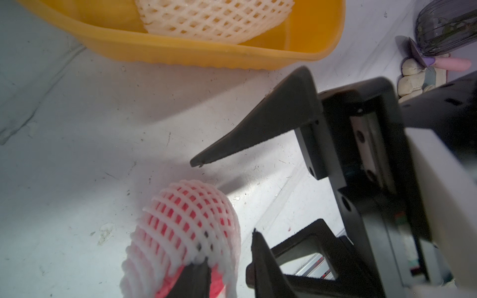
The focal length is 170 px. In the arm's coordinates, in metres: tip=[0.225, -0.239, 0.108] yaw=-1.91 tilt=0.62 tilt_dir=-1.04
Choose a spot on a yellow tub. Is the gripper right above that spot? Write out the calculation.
Yellow tub: pixel (320, 27)
Going straight down, the gripper lands at: (232, 239)
Error right in the picture ≈ 0.114 m
Error up in the picture ≈ 0.165 m
Picture right, in the arm's axes = (cos(yaw), sin(yaw)) = (cos(-1.91), sin(-1.91)) = (-0.333, -0.943)
Picture up, in the arm's axes = (-sin(yaw), cos(yaw)) = (0.943, -0.333)
Move = error right · picture right + error up · picture up = 0.114 · (-0.333, -0.943) + 0.165 · (0.943, -0.333) = (0.118, -0.162) m
Target = tip + move = (0.225, -0.239) + (0.118, -0.162) = (0.343, -0.401) m
Distance to move = √(0.118² + (-0.162)²) = 0.200 m
Lined up (within 0.02 m)? 0.200 ≥ 0.02, so no
